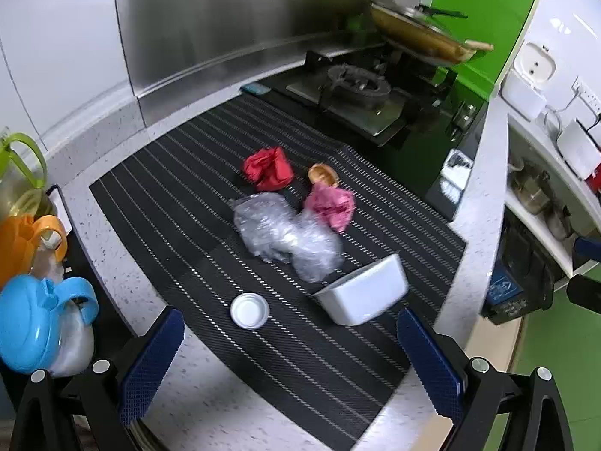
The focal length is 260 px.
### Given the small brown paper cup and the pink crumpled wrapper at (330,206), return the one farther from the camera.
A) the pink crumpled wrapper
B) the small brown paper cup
B)

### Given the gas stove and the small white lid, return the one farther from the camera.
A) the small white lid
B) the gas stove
B)

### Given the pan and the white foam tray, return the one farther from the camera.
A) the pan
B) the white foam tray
A)

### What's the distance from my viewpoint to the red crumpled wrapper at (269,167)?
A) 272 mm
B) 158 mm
A)

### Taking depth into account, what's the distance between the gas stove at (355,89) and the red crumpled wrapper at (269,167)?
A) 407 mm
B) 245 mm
B)

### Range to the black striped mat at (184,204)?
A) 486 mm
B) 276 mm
B)

